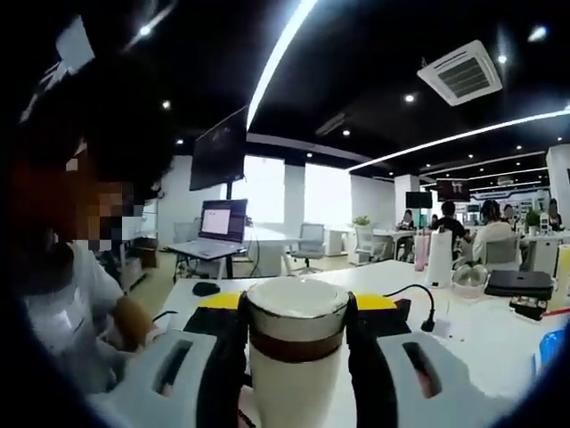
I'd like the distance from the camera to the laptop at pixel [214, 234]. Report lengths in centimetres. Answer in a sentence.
From the lens, the laptop at pixel [214, 234] is about 92.6 cm away.

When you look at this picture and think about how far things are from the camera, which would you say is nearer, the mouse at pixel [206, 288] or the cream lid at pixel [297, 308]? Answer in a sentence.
From the camera's viewpoint, the closer of the mouse at pixel [206, 288] and the cream lid at pixel [297, 308] is the cream lid.

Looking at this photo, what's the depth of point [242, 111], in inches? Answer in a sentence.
From the viewpoint of this photo, point [242, 111] is 30.6 in away.

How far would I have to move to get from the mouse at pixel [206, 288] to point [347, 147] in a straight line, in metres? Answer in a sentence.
The 3D distance between the mouse at pixel [206, 288] and point [347, 147] comes to 4.445 m.

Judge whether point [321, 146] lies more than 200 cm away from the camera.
yep

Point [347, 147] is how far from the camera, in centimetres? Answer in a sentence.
Looking through the camera, point [347, 147] is about 429.4 cm away.

